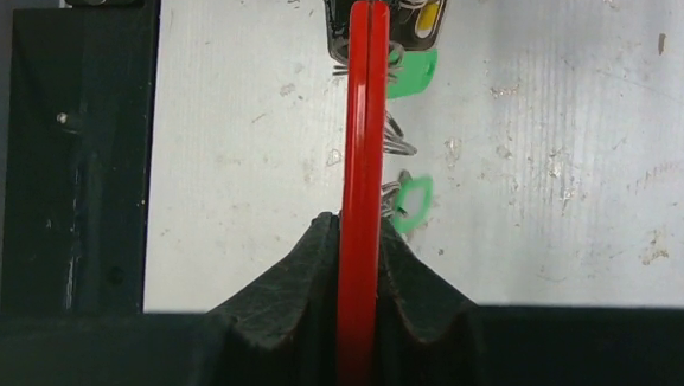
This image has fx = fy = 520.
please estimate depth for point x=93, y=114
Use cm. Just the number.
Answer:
40.8
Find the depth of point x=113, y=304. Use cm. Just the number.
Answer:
41.3
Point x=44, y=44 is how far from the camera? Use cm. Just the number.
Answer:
41.7
